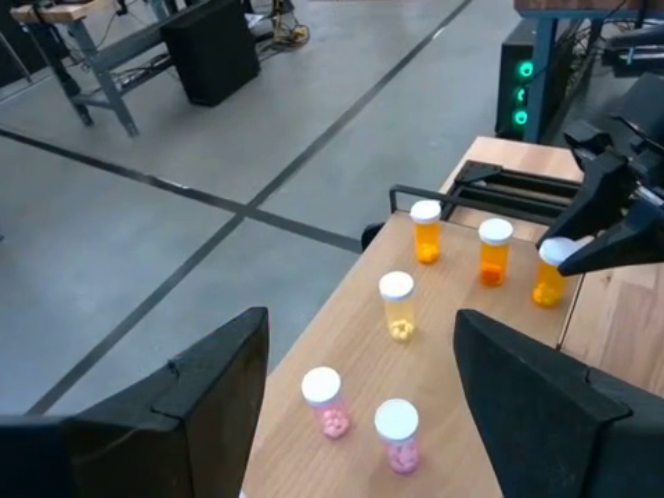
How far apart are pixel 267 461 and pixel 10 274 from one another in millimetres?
2433

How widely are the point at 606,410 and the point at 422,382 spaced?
0.301m

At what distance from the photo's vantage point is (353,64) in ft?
10.861

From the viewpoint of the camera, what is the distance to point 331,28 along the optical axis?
397.3cm

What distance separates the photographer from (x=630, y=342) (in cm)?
49.9

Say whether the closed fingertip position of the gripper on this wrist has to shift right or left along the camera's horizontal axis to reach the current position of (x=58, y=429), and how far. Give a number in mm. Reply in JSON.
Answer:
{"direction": "left", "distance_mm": 31}

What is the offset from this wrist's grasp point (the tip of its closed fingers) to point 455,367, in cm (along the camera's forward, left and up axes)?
(24.4, -8.8, -7.4)

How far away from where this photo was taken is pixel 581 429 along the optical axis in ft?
0.203

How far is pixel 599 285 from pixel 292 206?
174.9 cm

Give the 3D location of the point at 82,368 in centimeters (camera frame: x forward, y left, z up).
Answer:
(167.9, 94.8, -45.4)

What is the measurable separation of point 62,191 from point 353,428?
2.951 metres

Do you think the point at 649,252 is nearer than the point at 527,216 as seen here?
Yes

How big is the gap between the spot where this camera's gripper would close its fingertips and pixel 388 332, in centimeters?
29.2

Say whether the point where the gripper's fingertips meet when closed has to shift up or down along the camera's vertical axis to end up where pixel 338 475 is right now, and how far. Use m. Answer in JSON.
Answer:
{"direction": "down", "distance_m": 0.139}

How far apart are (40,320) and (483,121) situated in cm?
237.9

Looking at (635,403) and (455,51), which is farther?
(455,51)

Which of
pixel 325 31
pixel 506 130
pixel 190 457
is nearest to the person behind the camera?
pixel 190 457

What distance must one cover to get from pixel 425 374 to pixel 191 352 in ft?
0.990

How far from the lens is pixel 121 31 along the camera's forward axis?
3227 millimetres

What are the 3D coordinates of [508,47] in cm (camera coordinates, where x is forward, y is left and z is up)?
(189.2, -74.5, 85.1)

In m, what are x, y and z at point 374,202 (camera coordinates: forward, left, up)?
(2.113, -0.197, 0.218)

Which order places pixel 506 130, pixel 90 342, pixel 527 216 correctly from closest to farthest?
1. pixel 527 216
2. pixel 90 342
3. pixel 506 130

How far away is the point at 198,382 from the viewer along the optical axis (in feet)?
0.221

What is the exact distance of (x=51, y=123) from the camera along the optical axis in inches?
139.10

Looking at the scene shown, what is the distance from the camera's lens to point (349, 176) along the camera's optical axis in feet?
7.577

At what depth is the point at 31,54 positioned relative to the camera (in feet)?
13.230

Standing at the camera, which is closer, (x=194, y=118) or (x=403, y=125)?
(x=403, y=125)
